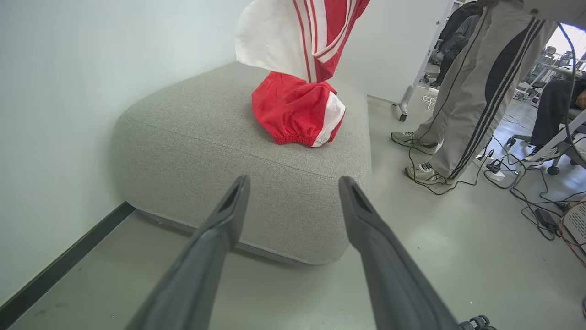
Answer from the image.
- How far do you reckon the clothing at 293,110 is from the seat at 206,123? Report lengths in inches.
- about 6.6 in
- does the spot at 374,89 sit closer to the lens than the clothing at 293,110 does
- no
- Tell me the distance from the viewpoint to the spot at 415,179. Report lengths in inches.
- about 41.5 in
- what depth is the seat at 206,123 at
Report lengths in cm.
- about 42.4 cm
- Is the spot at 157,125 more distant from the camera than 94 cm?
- no
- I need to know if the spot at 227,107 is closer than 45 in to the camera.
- yes
